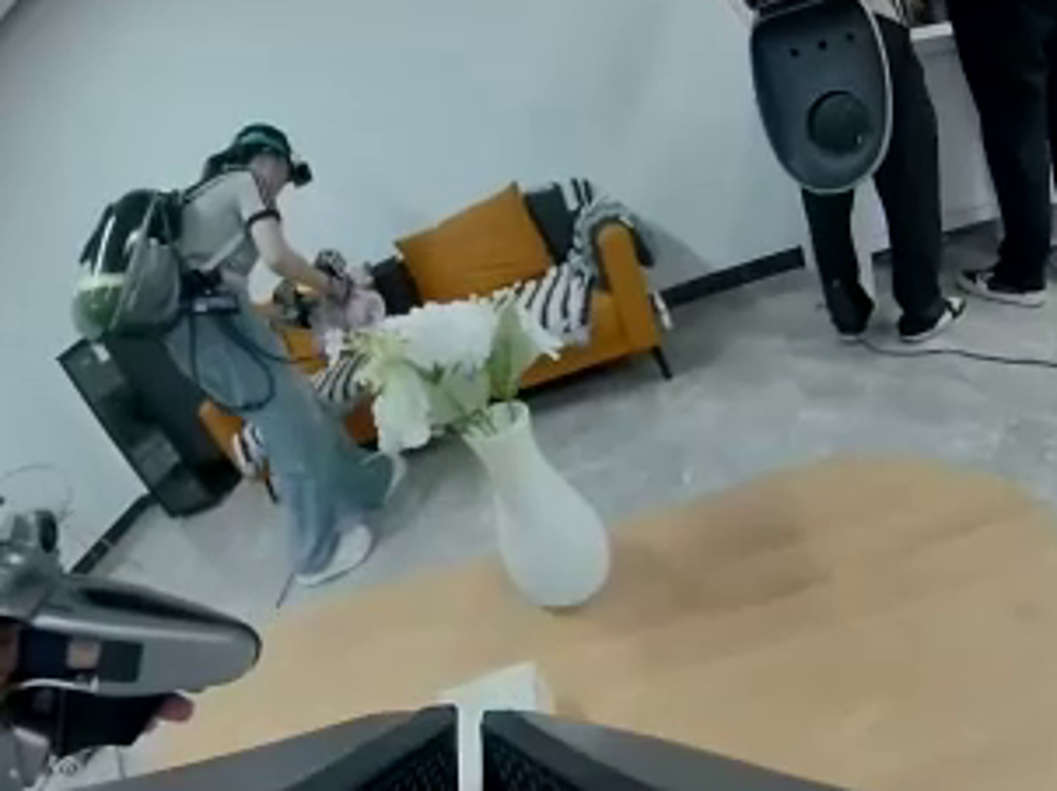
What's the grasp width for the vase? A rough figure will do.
8 centimetres
